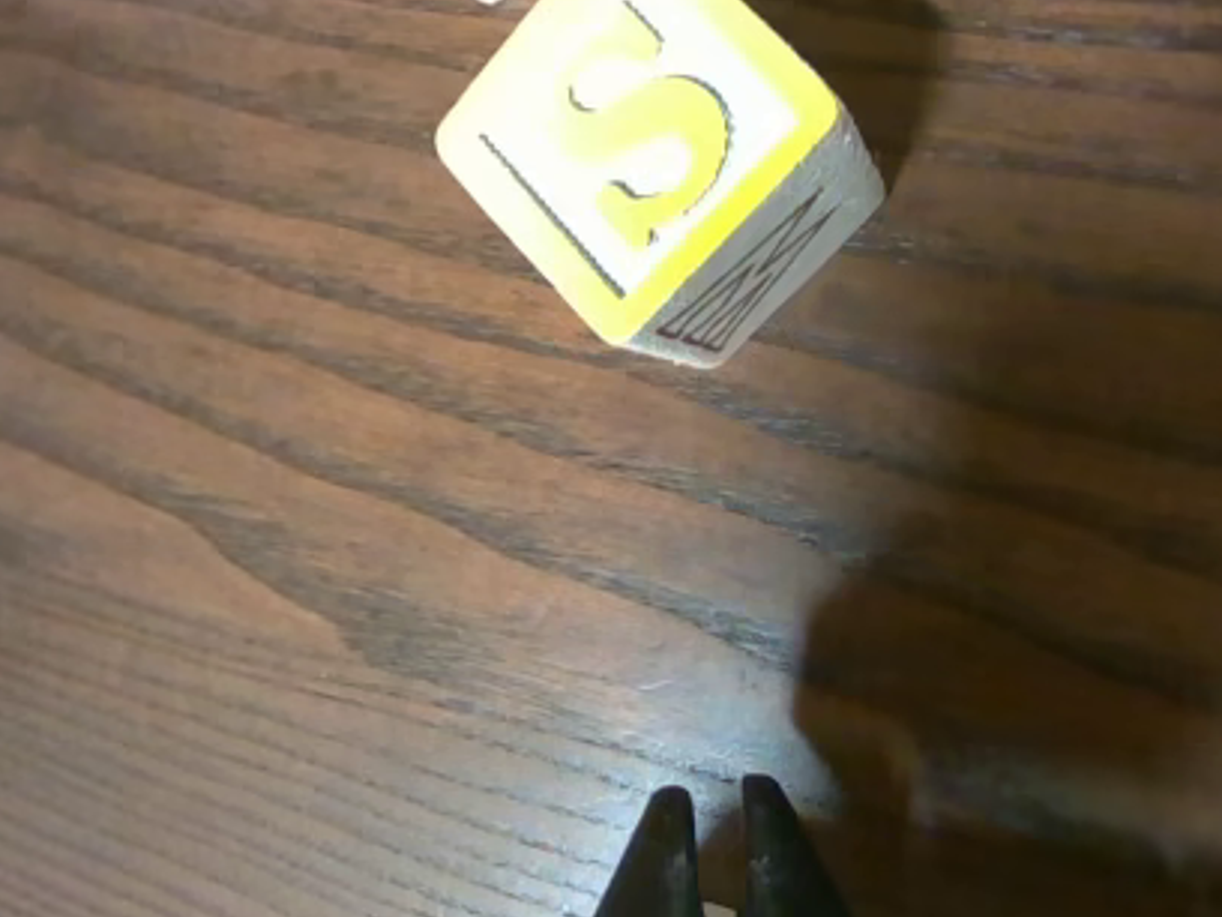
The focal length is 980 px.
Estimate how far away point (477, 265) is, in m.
0.129
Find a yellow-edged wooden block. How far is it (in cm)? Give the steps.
Position in the image: (648, 136)
Opposite edges: (542, 270), (775, 37)
Size in pixels = sqrt((775 - 542)**2 + (270 - 37)**2) = 330 px
Real size ~ 3.0 cm
Depth = focal length * real size / size in pixels = 980 * 3.0 / 330 = 8.9 cm
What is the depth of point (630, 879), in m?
0.074
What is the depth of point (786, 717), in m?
0.119
